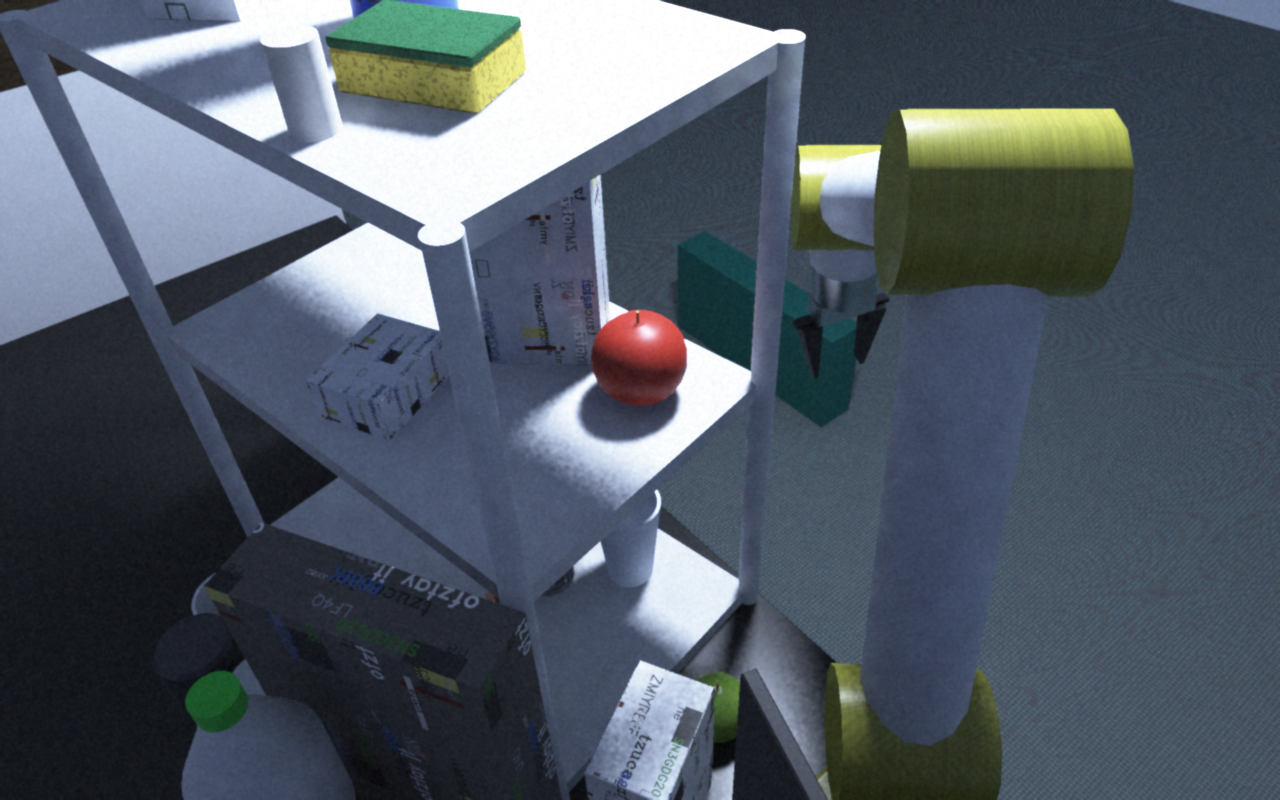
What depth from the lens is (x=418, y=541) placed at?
3.274 ft

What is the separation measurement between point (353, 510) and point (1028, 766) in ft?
4.39

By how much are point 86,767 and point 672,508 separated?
1471mm

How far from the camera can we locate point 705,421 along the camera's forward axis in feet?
2.37

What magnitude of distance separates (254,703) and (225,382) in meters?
0.31

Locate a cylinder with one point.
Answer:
(302, 83)

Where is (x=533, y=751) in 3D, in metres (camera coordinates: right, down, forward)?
(-0.075, 0.247, 0.666)

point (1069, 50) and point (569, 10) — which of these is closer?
point (569, 10)

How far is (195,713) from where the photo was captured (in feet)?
1.75

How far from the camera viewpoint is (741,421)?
2405 millimetres

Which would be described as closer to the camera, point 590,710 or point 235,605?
point 235,605

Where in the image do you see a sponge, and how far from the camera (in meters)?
(428, 55), 0.495 meters

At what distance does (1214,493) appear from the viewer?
2.18 meters

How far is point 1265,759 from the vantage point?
1710mm

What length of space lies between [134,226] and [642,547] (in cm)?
92.1

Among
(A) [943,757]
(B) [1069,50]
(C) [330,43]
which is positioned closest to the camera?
(C) [330,43]

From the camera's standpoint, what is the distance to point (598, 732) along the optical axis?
2.728ft

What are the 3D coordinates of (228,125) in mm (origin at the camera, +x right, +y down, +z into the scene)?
(-221, -148, 510)

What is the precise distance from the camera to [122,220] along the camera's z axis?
2.475 ft
